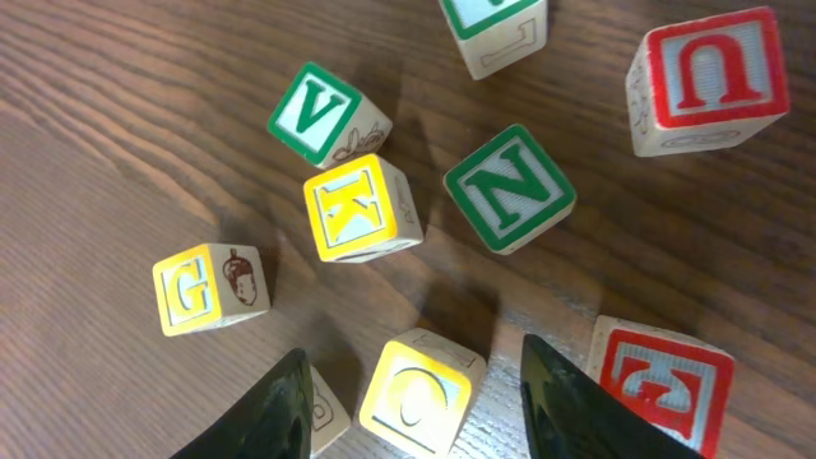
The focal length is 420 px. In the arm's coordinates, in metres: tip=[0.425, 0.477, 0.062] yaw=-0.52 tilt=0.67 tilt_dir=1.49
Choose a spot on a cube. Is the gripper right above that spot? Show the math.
Cube: pixel (327, 121)
Spot straight below the gripper: (438, 360)
Gap right in the picture: about -0.039 m
Gap up in the picture: about 0.080 m
Picture right, in the arm's axes = (cos(yaw), sin(yaw)) = (cos(-0.52), sin(-0.52)) = (0.868, -0.497)
Picture up, in the arm's axes = (-sin(yaw), cos(yaw)) = (0.497, 0.868)
Move = gap right * picture right + gap up * picture up = -0.039 * (0.868, -0.497) + 0.080 * (0.497, 0.868) = (0.006, 0.089) m
Goal = tip + move = (0.425, 0.477) + (0.006, 0.089) = (0.431, 0.566) m
Distance to move = sqrt(0.006^2 + 0.089^2) = 0.089 m
Lined up (within 0.02 m)? 0.089 >= 0.02, so no
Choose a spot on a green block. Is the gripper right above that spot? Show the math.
Green block: pixel (511, 190)
Spot straight below the gripper: (438, 360)
Gap right in the picture: about 0.023 m
Gap up in the picture: about 0.050 m
Picture right, in the arm's axes = (cos(yaw), sin(yaw)) = (cos(-0.52), sin(-0.52)) = (0.868, -0.497)
Picture up, in the arm's axes = (-sin(yaw), cos(yaw)) = (0.497, 0.868)
Move = gap right * picture right + gap up * picture up = 0.023 * (0.868, -0.497) + 0.050 * (0.497, 0.868) = (0.045, 0.032) m
Goal = tip + move = (0.425, 0.477) + (0.045, 0.032) = (0.470, 0.509) m
Distance to move = sqrt(0.045^2 + 0.032^2) = 0.055 m
Lined up (within 0.02 m)? 0.055 >= 0.02, so no
